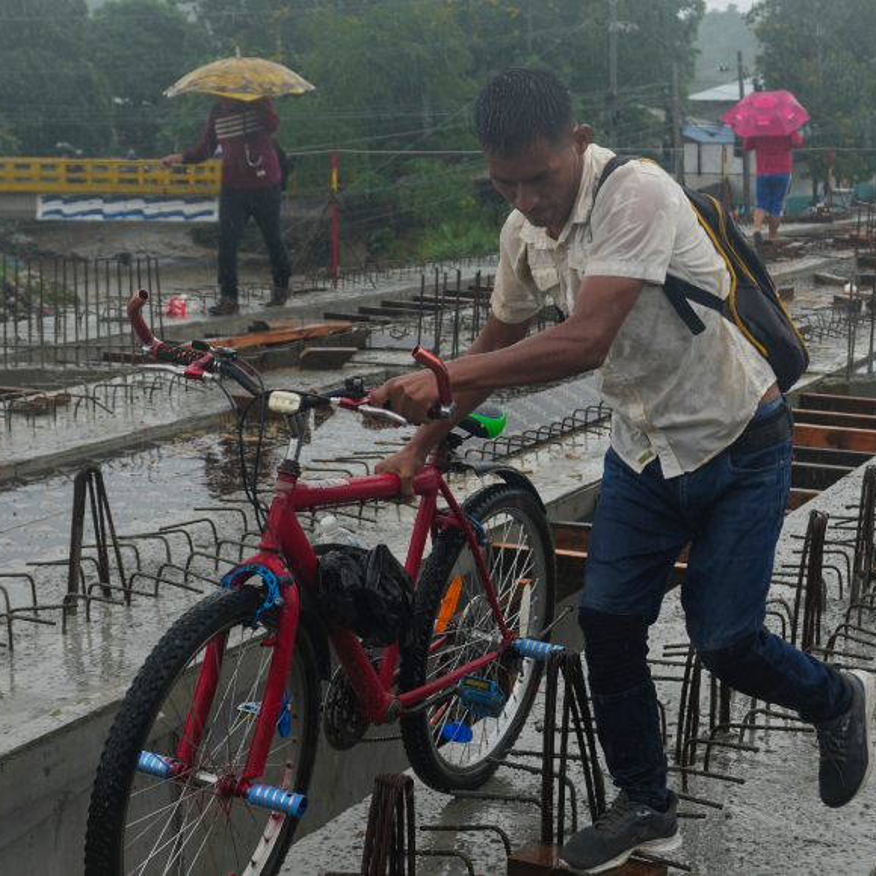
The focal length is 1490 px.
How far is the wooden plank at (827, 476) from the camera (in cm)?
839.1
